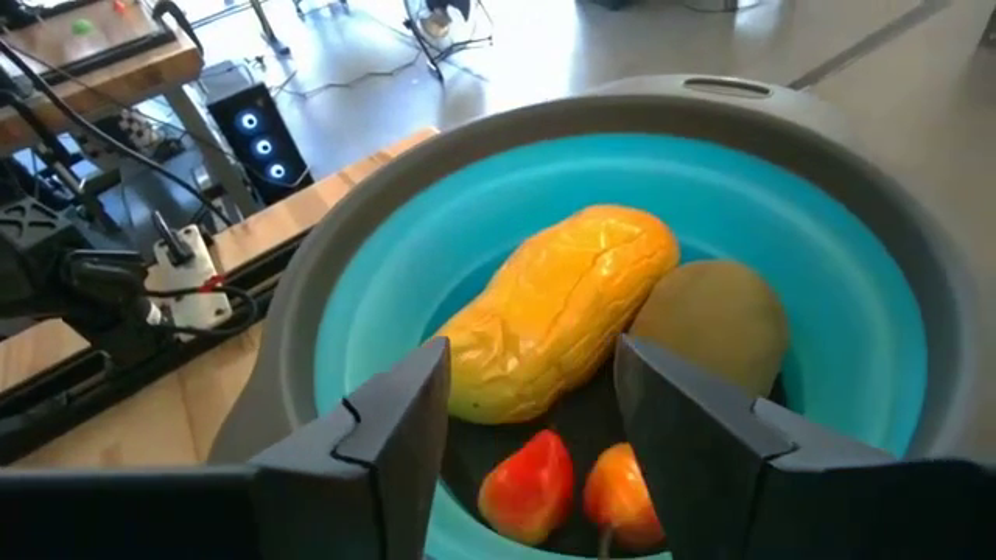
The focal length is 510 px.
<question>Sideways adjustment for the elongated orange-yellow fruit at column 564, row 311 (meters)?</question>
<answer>Right by 0.014 m</answer>
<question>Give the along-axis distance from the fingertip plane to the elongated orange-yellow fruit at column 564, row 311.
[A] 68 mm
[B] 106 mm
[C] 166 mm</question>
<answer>[A]</answer>
